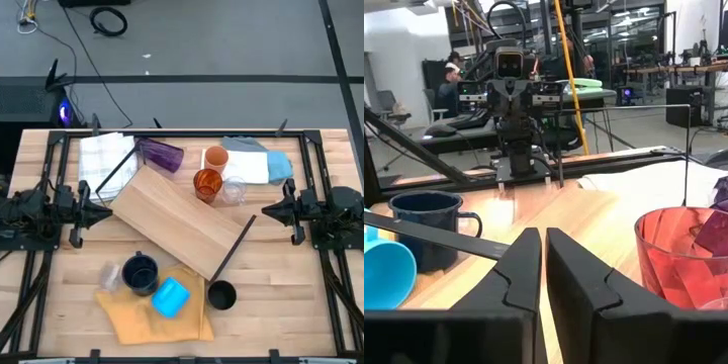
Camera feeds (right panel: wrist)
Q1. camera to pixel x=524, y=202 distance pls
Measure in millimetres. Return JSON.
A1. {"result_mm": 652}

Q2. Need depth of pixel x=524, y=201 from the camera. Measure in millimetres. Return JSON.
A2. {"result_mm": 658}

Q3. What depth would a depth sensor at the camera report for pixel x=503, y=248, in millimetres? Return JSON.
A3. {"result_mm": 136}

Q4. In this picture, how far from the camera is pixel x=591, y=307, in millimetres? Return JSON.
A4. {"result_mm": 66}

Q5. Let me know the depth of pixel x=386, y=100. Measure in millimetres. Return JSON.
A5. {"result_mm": 4182}

